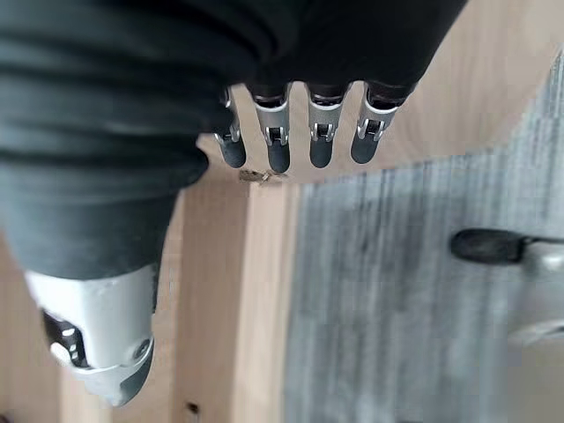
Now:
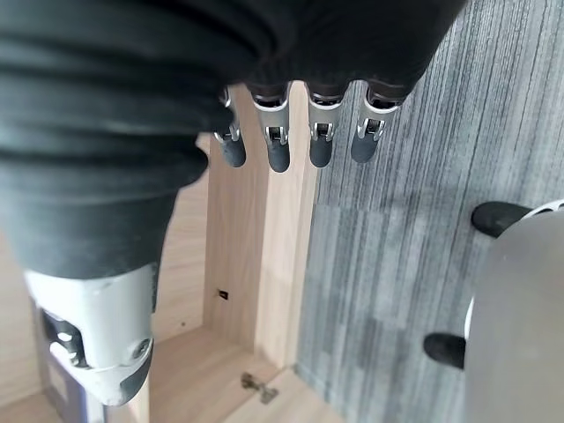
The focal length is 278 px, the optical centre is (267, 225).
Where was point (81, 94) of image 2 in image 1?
on the gripper
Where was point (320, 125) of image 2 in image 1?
on the gripper
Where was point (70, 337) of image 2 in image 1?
on the gripper
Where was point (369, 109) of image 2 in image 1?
on the gripper
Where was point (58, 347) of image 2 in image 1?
on the gripper
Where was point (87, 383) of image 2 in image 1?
on the gripper
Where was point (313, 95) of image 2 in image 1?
on the gripper
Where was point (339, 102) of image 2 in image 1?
on the gripper
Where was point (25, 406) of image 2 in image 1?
out of view
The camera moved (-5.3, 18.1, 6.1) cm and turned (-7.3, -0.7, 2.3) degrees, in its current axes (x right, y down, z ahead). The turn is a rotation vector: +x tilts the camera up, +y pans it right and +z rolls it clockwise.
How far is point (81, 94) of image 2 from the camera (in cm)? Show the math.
In image 1: it moves with the camera, so can't triangulate
Estimated depth ≈ 4.0 cm
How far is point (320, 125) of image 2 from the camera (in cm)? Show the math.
In image 1: it moves with the camera, so can't triangulate
Estimated depth ≈ 15.6 cm
